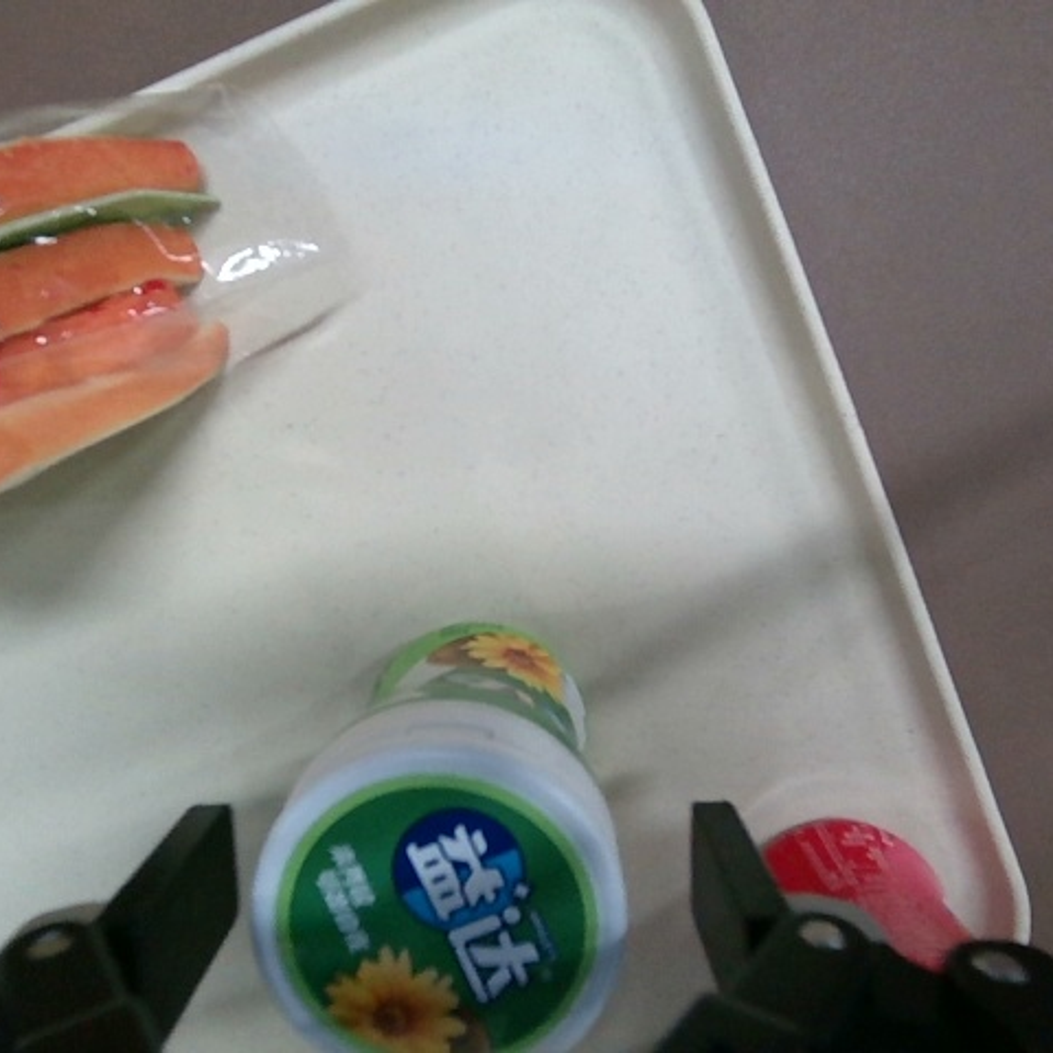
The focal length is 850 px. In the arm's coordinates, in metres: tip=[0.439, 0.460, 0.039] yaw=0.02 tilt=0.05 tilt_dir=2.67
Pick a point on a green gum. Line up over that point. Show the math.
Green gum: at (450, 880)
Going straight down, the gripper lands at: (470, 818)
Error right in the image: about 0.001 m
Error up in the image: about 0.007 m (measured parallel to the ground, though from here the point appears below the landing spot)
Image right, in the arm's axes = (cos(yaw), sin(yaw)) = (cos(0.02), sin(0.02)) = (1.000, 0.020)
Image up, in the arm's axes = (-sin(yaw), cos(yaw)) = (-0.020, 1.000)
Move = error right * image right + error up * image up = 0.001 * (1.000, 0.020) + 0.007 * (-0.020, 1.000) = (0.001, 0.007) m
Target = tip + move = (0.439, 0.460) + (0.001, 0.007) = (0.440, 0.467) m
Distance to move = sqrt(0.001^2 + 0.007^2) = 0.007 m
Lined up before the move (within 0.02 m)? 0.007 < 0.02, so yes
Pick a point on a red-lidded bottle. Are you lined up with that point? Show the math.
Red-lidded bottle: at (863, 880)
Going straight down, the gripper lands at: (470, 818)
Error right in the image: about 0.082 m
Error up in the image: about -0.030 m
Image right, in the arm's axes = (cos(yaw), sin(yaw)) = (cos(0.02), sin(0.02)) = (1.000, 0.020)
Image up, in the arm's axes = (-sin(yaw), cos(yaw)) = (-0.020, 1.000)
Move = error right * image right + error up * image up = 0.082 * (1.000, 0.020) + (-0.030) * (-0.020, 1.000) = (0.083, -0.028) m
Target = tip + move = (0.439, 0.460) + (0.083, -0.028) = (0.522, 0.432) m
Distance to move = sqrt(0.083^2 + (-0.028)^2) = 0.088 m
Lined up (within 0.02 m)? 0.088 >= 0.02, so no
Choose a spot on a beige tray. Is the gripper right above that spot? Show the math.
Beige tray: at (536, 395)
Going straight down, the gripper lands at: (470, 818)
Error right in the image: about 0.012 m
Error up in the image: about 0.079 m
Image right, in the arm's axes = (cos(yaw), sin(yaw)) = (cos(0.02), sin(0.02)) = (1.000, 0.020)
Image up, in the arm's axes = (-sin(yaw), cos(yaw)) = (-0.020, 1.000)
Move = error right * image right + error up * image up = 0.012 * (1.000, 0.020) + 0.079 * (-0.020, 1.000) = (0.010, 0.079) m
Target = tip + move = (0.439, 0.460) + (0.010, 0.079) = (0.449, 0.539) m
Distance to move = sqrt(0.010^2 + 0.079^2) = 0.080 m
Lined up (within 0.02 m)? 0.080 >= 0.02, so no
